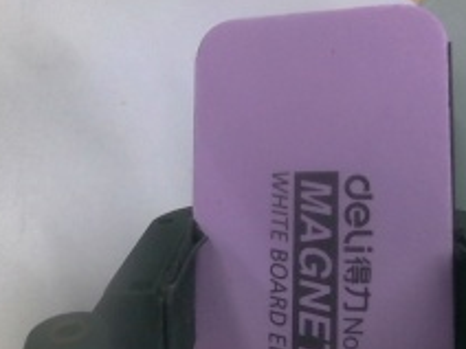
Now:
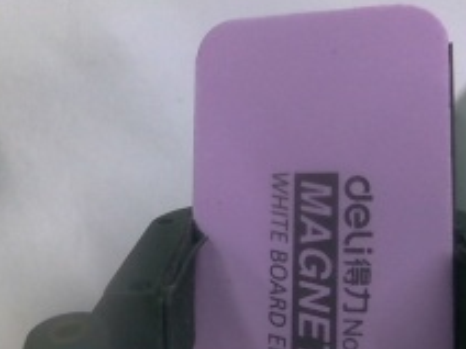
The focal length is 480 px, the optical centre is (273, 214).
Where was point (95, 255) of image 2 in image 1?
[38, 239]
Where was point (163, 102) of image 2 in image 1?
[108, 104]
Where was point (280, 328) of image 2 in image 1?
moved
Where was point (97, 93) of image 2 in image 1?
[46, 94]
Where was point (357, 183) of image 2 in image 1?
moved
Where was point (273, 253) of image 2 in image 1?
moved
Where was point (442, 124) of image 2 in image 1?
moved
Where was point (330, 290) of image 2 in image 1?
moved
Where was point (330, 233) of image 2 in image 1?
moved
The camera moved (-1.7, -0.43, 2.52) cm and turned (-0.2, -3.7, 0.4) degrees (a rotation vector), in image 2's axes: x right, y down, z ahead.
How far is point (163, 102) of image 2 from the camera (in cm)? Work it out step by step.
In image 1: (108, 104)
Lens distortion: small
Corrected for the turn = (108, 104) rotated by (0.2, 3.7, -0.4) degrees = (141, 105)
Shift in x = 141 - 163 = -22 px
Pixels from centre = 141 - 273 = -132 px
Depth = (focal length · move right - pixels from centre · move ahead) / shift = (480 · (-1.7) - (-132) · 2.52) / (-22) = (-816 - (-332.64)) / (-22) = -483.36 / (-22) = 22.0 cm
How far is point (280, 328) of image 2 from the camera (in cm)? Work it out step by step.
In image 1: it moved, so can't triangulate
Depth ≈ 7.7 cm
